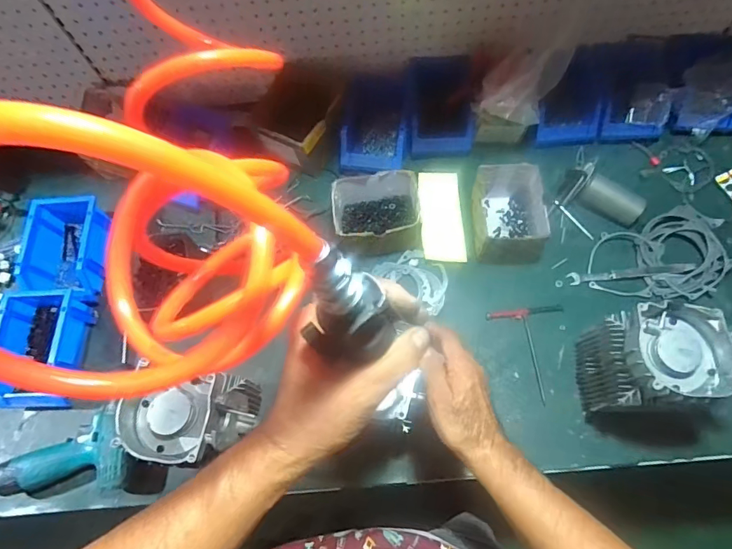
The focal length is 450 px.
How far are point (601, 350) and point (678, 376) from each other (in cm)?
10.3

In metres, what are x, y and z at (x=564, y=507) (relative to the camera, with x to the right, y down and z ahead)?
(0.174, 0.204, 0.382)

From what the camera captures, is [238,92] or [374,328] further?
[238,92]

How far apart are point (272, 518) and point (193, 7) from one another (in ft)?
3.230

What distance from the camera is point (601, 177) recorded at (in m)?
0.804

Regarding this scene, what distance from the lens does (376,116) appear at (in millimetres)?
910

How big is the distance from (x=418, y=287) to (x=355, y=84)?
1.463 ft

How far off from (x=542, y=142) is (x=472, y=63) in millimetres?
197

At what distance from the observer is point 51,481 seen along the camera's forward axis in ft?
2.297

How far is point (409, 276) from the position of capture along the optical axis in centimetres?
78.9

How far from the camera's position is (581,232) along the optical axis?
2.569ft

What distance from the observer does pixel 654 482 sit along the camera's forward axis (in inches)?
53.12

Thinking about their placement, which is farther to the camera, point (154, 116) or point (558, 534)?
point (154, 116)

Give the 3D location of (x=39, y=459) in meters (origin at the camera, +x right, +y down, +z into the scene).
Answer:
(-0.500, 0.285, 0.710)

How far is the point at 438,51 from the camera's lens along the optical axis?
2.815 ft

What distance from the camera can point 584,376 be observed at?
677 mm

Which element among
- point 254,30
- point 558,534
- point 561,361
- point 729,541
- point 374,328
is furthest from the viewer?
point 729,541

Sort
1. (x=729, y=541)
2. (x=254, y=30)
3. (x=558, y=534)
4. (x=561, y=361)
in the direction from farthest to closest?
(x=729, y=541) > (x=254, y=30) > (x=561, y=361) > (x=558, y=534)

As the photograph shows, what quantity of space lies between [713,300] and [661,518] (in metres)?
0.996

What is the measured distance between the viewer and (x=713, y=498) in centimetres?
131.4

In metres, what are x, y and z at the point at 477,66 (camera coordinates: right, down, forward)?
(0.204, -0.378, 0.811)

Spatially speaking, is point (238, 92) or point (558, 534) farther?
point (238, 92)

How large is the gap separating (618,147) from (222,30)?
0.762 m
